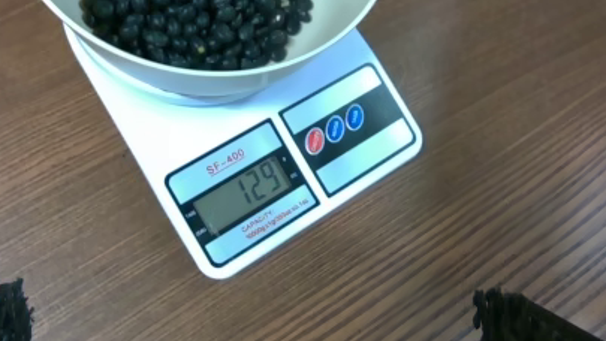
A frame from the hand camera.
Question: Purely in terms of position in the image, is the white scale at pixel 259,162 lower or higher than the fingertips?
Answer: higher

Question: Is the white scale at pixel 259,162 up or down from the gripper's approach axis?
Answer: down

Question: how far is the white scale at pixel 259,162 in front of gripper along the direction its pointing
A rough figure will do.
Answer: 0.16 m

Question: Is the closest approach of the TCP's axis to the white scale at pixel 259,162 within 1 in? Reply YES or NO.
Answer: NO

